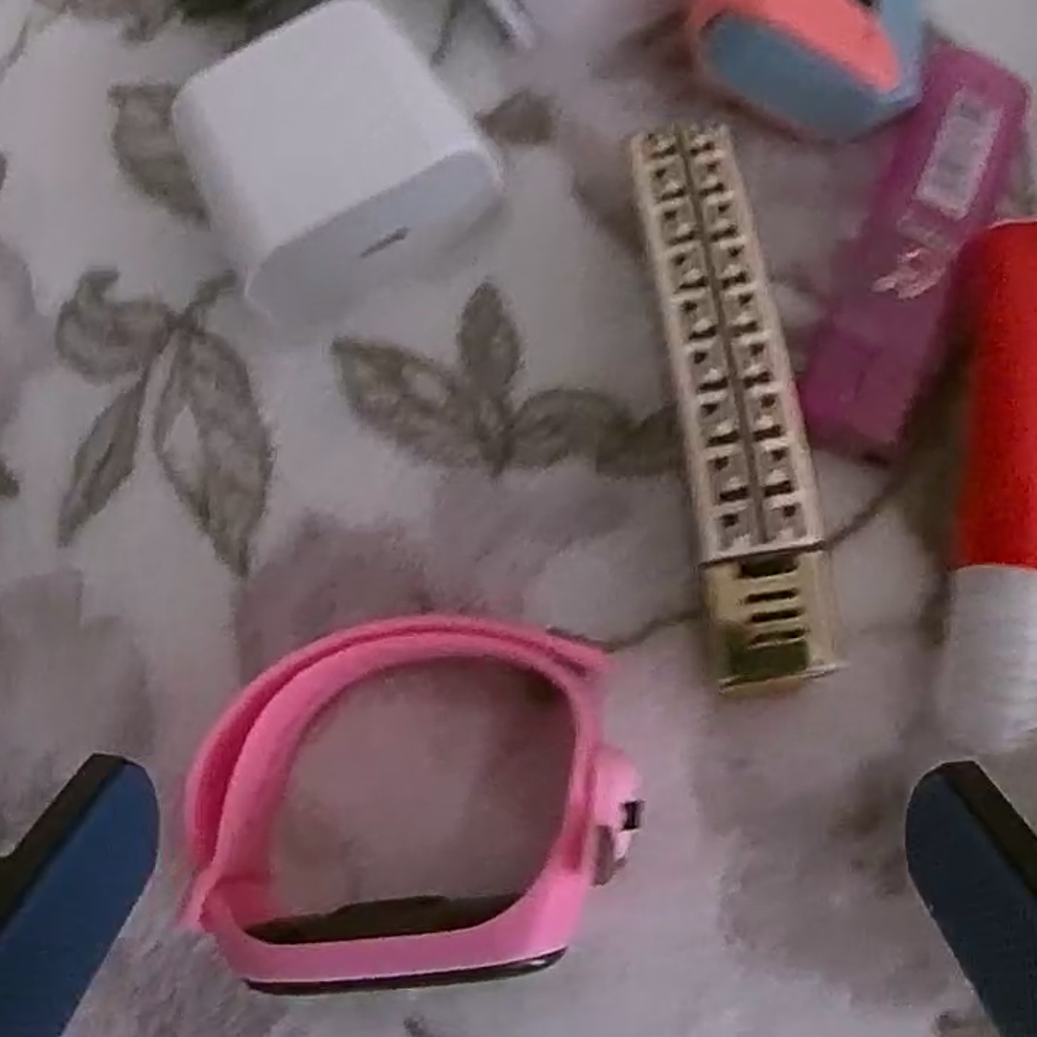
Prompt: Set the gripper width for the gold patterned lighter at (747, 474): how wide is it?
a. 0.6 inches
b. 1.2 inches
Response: a.

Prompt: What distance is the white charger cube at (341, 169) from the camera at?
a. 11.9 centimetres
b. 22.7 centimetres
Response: a.

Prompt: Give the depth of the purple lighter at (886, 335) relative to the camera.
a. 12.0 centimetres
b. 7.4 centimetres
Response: a.

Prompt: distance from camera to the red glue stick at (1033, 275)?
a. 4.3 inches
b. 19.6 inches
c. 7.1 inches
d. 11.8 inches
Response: a.

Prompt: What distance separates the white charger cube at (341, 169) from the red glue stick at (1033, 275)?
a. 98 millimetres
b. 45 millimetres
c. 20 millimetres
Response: a.

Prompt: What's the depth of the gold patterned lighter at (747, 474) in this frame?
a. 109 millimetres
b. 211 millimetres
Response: a.

